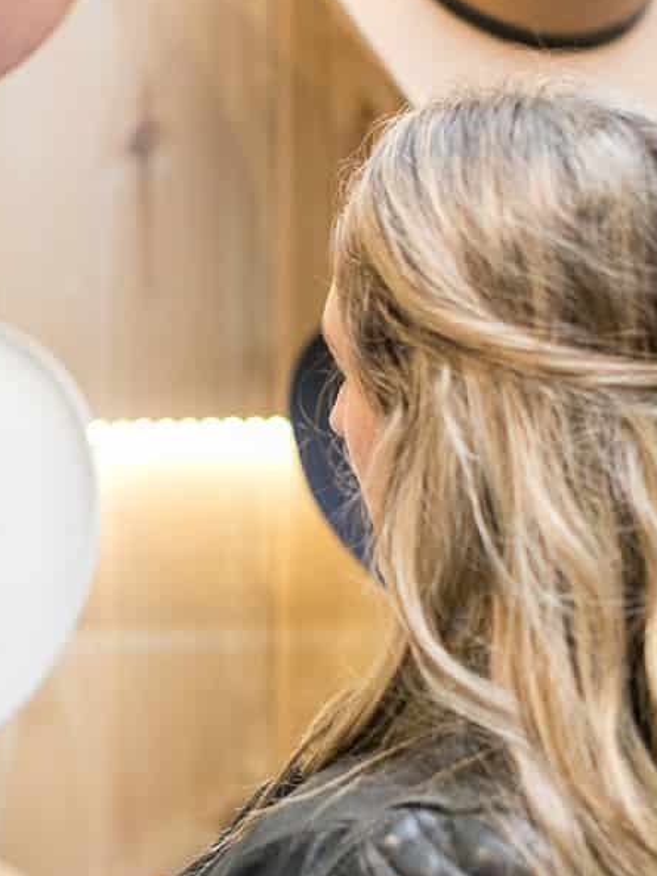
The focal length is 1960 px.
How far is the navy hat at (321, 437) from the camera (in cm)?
187.3
